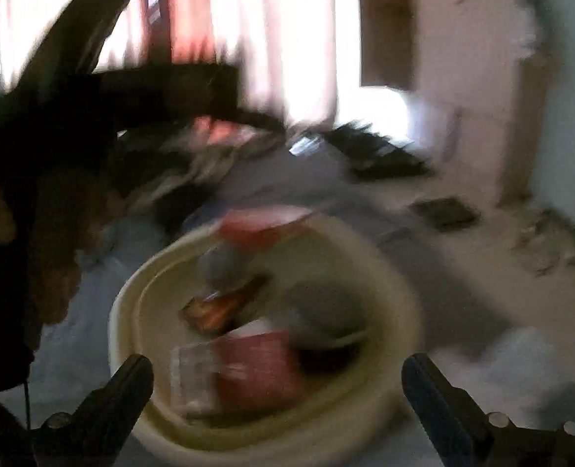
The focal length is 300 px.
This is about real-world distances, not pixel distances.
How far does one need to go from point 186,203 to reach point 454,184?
2.332 meters

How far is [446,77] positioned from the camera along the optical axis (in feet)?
6.142

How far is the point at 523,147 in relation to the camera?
176.1 centimetres

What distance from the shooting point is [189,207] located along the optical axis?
18.03 inches

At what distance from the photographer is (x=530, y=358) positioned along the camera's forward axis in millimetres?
262

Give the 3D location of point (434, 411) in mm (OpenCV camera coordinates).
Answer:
(46, 53, 76)

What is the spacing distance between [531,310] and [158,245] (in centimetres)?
164.0

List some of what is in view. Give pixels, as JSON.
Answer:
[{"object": "round basin", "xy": [258, 439]}, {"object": "packet", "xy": [258, 366]}]

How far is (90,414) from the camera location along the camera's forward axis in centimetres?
5.9

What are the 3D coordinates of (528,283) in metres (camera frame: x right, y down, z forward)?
(1.368, 0.229, 1.338)

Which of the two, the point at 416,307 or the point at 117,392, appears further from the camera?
the point at 416,307

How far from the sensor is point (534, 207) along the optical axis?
2.021 metres

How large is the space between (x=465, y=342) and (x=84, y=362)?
44.5 cm

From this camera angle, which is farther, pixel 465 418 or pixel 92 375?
pixel 92 375

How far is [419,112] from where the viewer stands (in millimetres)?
2259

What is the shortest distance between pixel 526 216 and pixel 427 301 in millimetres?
2404

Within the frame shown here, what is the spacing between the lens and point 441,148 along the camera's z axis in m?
2.203

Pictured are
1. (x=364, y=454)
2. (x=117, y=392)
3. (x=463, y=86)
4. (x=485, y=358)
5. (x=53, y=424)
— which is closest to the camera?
(x=53, y=424)
